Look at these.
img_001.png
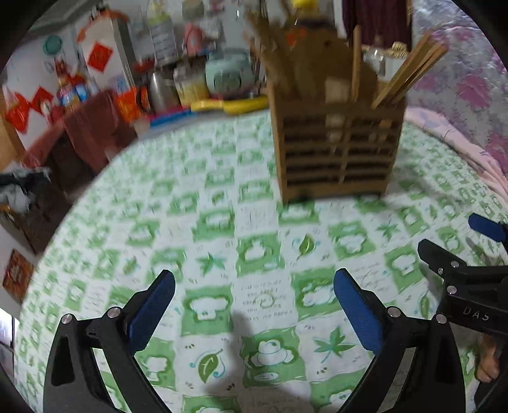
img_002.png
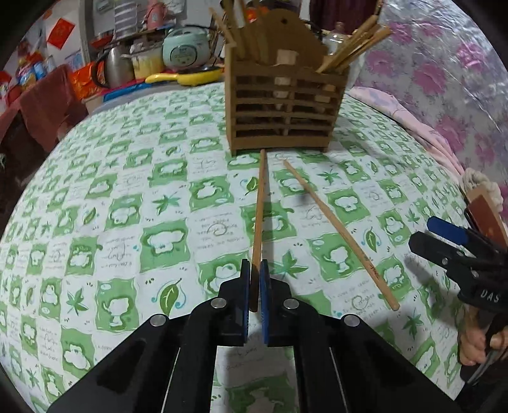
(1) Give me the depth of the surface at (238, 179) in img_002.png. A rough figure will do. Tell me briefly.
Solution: 21cm or so.
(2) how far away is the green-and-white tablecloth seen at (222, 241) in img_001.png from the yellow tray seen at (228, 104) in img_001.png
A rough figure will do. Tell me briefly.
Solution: 50cm
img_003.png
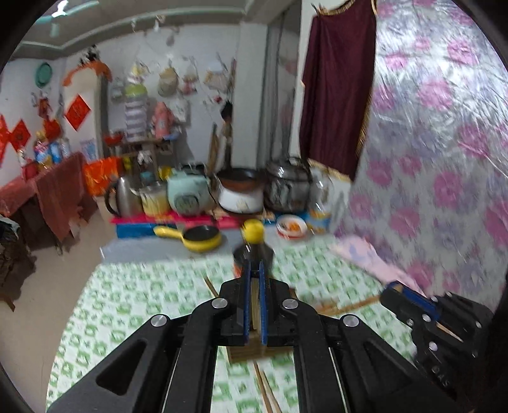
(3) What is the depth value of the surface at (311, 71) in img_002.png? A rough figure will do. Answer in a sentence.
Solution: That's 17cm.
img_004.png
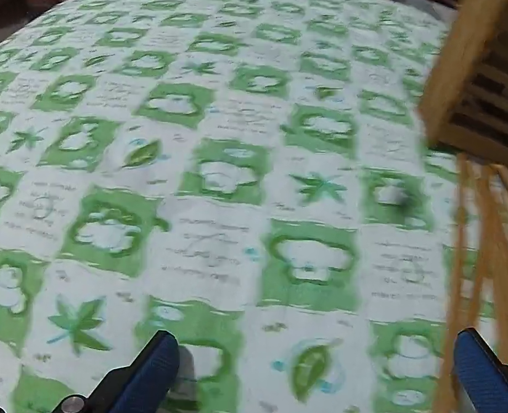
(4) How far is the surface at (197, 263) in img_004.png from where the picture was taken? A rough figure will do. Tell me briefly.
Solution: 14cm.
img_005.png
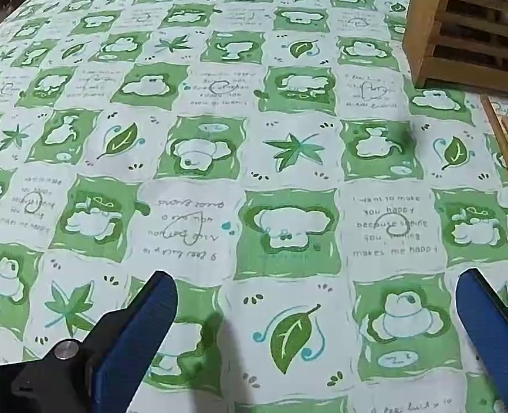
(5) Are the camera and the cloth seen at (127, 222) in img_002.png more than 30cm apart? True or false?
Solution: false
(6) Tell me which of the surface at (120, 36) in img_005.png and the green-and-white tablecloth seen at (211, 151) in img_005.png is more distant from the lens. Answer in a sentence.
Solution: The surface at (120, 36) in img_005.png is deeper.
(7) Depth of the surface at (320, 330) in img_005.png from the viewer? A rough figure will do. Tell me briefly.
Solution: Roughly 13cm.
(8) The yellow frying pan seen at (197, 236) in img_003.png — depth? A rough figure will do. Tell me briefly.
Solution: 71cm.
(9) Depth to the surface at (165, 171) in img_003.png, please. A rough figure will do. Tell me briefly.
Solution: About 187cm from the camera.
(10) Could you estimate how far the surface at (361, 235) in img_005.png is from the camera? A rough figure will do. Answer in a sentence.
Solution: It's roughly 15cm from the lens.
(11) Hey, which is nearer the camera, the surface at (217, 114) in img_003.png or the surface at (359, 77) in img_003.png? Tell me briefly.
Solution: The surface at (359, 77) in img_003.png.
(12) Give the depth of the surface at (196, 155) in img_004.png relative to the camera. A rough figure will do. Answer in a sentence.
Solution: It's 18cm away.
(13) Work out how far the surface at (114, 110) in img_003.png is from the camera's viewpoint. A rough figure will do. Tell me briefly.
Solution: 164cm or so.
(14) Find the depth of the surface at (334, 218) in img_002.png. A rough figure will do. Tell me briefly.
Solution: About 18cm from the camera.
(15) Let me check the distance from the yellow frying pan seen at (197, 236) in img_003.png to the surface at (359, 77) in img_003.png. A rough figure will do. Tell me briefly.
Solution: Approximately 87cm.
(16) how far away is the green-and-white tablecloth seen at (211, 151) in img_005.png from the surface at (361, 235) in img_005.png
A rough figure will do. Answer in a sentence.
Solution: It comes to 9cm.
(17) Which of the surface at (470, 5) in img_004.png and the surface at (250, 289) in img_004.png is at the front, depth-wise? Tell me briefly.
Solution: Should be the surface at (250, 289) in img_004.png.
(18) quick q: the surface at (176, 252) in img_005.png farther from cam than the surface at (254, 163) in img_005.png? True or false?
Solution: false
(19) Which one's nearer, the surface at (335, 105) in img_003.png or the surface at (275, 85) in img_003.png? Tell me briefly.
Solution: Should be the surface at (335, 105) in img_003.png.
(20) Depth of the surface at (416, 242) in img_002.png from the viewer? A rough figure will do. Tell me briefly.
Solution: 12cm from the camera.
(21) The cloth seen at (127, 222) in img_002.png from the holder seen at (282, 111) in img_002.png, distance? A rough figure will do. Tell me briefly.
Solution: About 21cm apart.
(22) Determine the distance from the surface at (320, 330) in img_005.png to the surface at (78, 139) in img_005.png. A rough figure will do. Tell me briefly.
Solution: Approximately 17cm.
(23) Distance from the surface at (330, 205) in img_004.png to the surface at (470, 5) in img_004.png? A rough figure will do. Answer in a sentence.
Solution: That's roughly 18cm.
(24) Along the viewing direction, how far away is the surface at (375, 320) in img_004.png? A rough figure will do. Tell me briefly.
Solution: Looks like 13cm.
